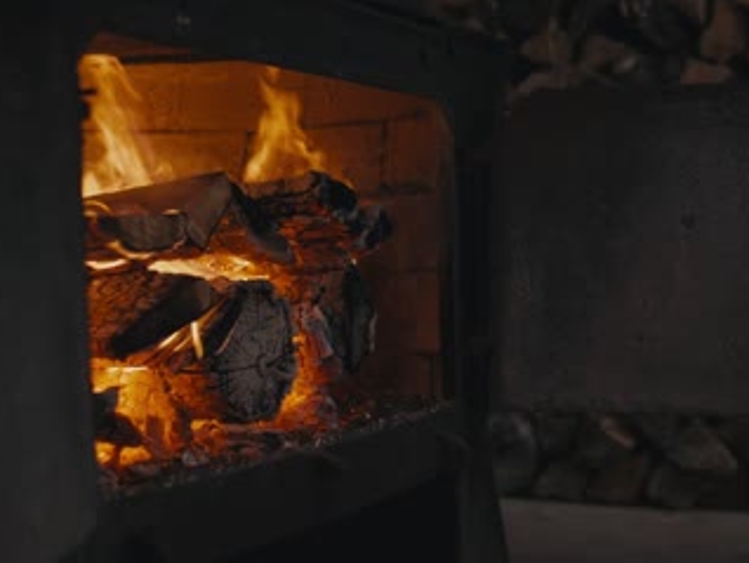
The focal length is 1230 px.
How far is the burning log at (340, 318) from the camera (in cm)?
190.9
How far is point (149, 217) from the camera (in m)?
1.538
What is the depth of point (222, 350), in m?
1.626
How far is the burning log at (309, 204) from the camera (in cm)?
182.3
